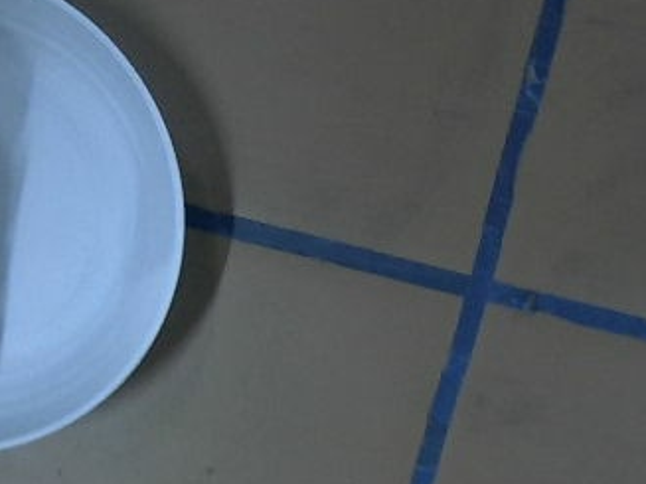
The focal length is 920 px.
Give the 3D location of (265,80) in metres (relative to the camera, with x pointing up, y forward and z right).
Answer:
(0.067, 0.393, -0.023)

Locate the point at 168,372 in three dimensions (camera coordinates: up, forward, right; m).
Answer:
(-0.057, 0.403, -0.067)

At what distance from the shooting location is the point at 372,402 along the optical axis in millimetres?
397

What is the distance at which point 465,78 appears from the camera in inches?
15.23

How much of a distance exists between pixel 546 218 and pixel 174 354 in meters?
0.171

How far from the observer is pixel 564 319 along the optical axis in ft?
1.279

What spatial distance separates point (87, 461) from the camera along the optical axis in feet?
1.338

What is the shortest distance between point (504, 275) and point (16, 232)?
209 mm

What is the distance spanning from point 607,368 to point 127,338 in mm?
205

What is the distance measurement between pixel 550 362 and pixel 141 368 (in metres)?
0.178

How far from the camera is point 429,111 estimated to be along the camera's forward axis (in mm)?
389

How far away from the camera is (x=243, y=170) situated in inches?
15.59

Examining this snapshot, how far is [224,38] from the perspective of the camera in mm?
393

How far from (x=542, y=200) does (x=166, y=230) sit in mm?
157

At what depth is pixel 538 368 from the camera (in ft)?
1.285

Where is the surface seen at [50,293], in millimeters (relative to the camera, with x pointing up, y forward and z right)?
(-23, 404, -117)

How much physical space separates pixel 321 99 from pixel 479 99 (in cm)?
6.6

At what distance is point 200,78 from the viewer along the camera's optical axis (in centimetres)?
39.5
